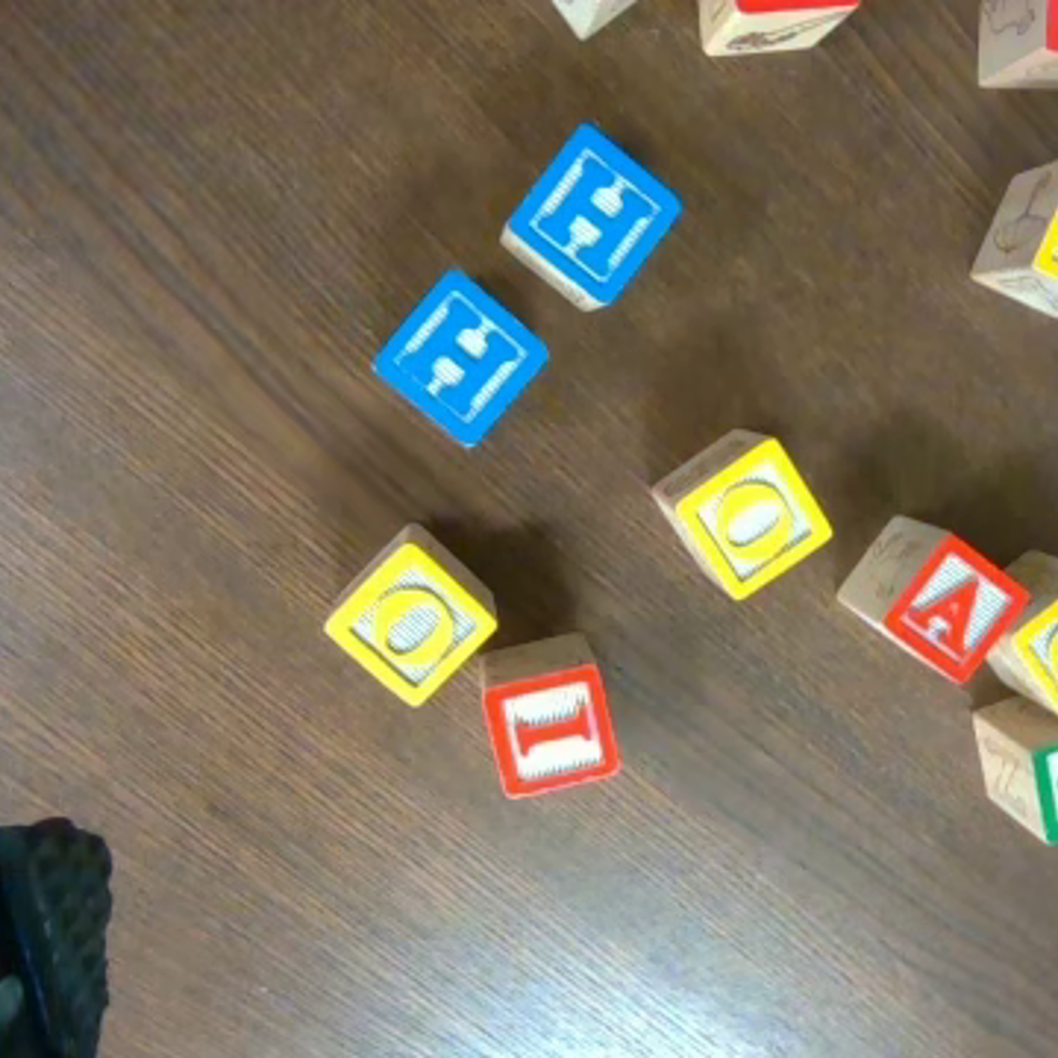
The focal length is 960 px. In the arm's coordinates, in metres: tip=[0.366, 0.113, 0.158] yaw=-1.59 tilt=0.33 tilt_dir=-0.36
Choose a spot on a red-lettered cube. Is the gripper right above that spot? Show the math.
Red-lettered cube: at (548, 703)
Spot straight below the gripper: (503, 567)
Offset right in the image ≈ 0.010 m
Offset up in the image ≈ -0.029 m
Image right, in the arm's axes = (cos(yaw), sin(yaw)) = (cos(-1.59), sin(-1.59)) = (-0.019, -1.000)
Image up, in the arm's axes = (-sin(yaw), cos(yaw)) = (1.000, -0.019)
Move = offset right · image right + offset up · image up = 0.010 · (-0.019, -1.000) + (-0.029) · (1.000, -0.019) = (-0.029, -0.009) m
New position = tip + move = (0.366, 0.113) + (-0.029, -0.009) = (0.337, 0.104) m
Distance to move = √((-0.029)² + (-0.009)²) = 0.030 m
Lined up (within 0.02 m)? 0.030 ≥ 0.02, so no
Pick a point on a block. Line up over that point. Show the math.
Block: at (415, 615)
Spot straight below the gripper: (503, 567)
Offset right in the image ≈ -0.022 m
Offset up in the image ≈ -0.005 m
Image right, in the arm's axes = (cos(yaw), sin(yaw)) = (cos(-1.59), sin(-1.59)) = (-0.019, -1.000)
Image up, in the arm's axes = (-sin(yaw), cos(yaw)) = (1.000, -0.019)
Move = offset right · image right + offset up · image up = -0.022 · (-0.019, -1.000) + (-0.005) · (1.000, -0.019) = (-0.005, 0.022) m
New position = tip + move = (0.366, 0.113) + (-0.005, 0.022) = (0.361, 0.135) m
Distance to move = √((-0.005)² + 0.022²) = 0.023 m
Lined up before moving (within 0.02 m)? 0.023 ≥ 0.02, so no
